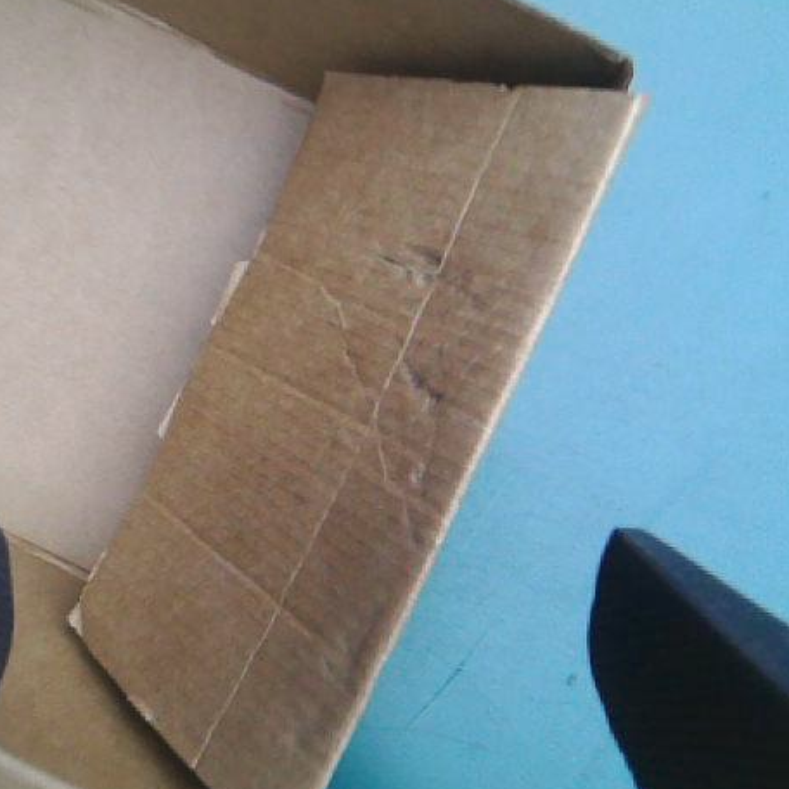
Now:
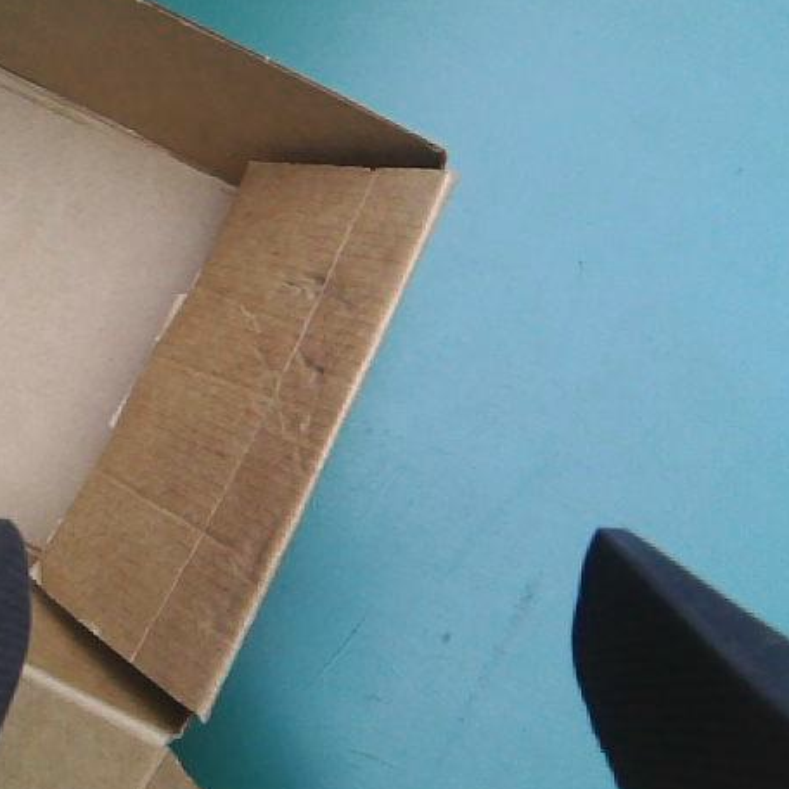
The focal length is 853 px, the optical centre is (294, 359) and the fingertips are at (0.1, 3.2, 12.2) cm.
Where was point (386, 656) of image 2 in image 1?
[496, 699]
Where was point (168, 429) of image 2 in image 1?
[231, 451]
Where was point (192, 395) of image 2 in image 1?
[260, 407]
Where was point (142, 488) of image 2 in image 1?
[200, 529]
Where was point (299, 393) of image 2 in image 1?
[406, 427]
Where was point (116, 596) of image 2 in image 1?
[172, 672]
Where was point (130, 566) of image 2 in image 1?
[188, 635]
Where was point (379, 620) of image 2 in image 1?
[489, 656]
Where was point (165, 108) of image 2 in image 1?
out of view
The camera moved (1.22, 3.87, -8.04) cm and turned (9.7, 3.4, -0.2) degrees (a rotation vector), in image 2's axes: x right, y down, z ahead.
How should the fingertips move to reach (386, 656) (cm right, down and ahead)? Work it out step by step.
In image 1: (496, 699)
Lens distortion: small
Without the rotation = (496, 699) rotated by (-9.7, -3.4, 0.2) degrees = (457, 875)
Disparity in y = 875 - 656 = 219 px
Pixels from centre = 875 - 359 = 516 px
Depth = (focal length × move down - pixels from centre × move ahead) / disparity = (853 × 3.87 - 516 × (-8.04)) / 219 = (3301.11 - (-4148.64)) / 219 = 7449.75 / 219 = 34.0 cm
Right of the camera = (x - centre x) × depth / focal length = (386 - 294) × 34.0 / 853 = 3.7 cm
Down from the camera = (y - centre y) × depth / focal length = (656 - 359) × 34.0 / 853 = 11.8 cm
Offset = (right, down, depth) - fingertips = (3.7, 11.8, 34.0) - (0.1, 3.2, 12.2) = (3.6, 8.6, 21.8) cm
Between the fingers? no
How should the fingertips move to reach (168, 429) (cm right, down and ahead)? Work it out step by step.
In image 1: (231, 451)
Lens distortion: small
Without the rotation = (231, 451) rotated by (-9.7, -3.4, 0.2) degrees = (176, 602)
Disparity in y = 602 - 429 = 173 px
Pixels from centre = 602 - 359 = 243 px
Depth = (focal length × move down - pixels from centre × move ahead) / disparity = (853 × 3.87 - 243 × (-8.04)) / 173 = (3301.11 - (-1953.72)) / 173 = 5254.83 / 173 = 30.4 cm
Right of the camera = (x - centre x) × depth / focal length = (168 - 294) × 30.4 / 853 = -4.5 cm
Down from the camera = (y - centre y) × depth / focal length = (429 - 359) × 30.4 / 853 = 2.5 cm
Offset = (right, down, depth) - fingertips = (-4.5, 2.5, 30.4) - (0.1, 3.2, 12.2) = (-4.6, -0.7, 18.2) cm
Between the fingers? no
